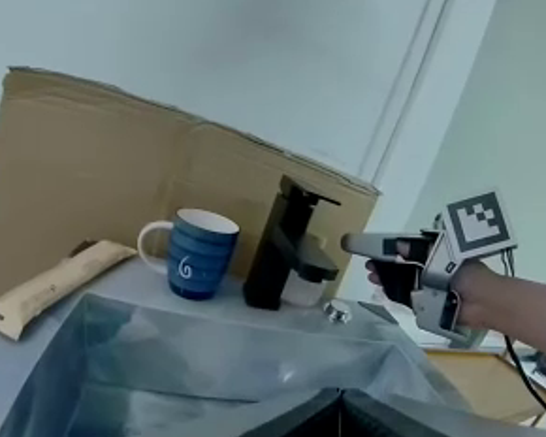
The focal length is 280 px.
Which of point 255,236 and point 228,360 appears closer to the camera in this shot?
point 228,360

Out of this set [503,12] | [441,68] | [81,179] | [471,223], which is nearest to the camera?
[471,223]

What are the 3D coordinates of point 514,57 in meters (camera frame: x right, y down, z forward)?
(0.722, -0.543, 0.637)

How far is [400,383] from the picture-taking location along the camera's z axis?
1.089 feet

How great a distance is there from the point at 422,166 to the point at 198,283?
16.62 inches

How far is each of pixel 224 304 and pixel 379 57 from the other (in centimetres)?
45.7

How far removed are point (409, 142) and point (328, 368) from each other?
1.309ft

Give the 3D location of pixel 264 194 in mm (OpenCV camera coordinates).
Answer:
(-13, -36, 434)

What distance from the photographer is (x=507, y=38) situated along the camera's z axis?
618mm

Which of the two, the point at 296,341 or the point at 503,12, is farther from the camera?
the point at 503,12

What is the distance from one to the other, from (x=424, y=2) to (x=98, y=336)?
2.349 feet

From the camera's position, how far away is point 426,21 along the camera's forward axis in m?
0.42

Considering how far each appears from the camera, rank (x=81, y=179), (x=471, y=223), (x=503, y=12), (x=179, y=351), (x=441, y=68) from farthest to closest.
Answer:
(x=503, y=12), (x=441, y=68), (x=81, y=179), (x=179, y=351), (x=471, y=223)

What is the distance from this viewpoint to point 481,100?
26.07 inches

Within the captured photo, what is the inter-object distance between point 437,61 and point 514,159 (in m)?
0.60

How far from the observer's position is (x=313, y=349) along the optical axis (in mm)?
349

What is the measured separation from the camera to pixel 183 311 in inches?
12.35

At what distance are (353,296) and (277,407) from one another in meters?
0.47

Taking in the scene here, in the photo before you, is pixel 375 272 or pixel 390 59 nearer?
pixel 375 272

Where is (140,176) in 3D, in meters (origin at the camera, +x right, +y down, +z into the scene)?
(-0.189, -0.061, 0.402)

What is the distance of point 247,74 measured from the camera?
1.361 ft

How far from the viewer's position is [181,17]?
380 millimetres

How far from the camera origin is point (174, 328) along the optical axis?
1.021 ft
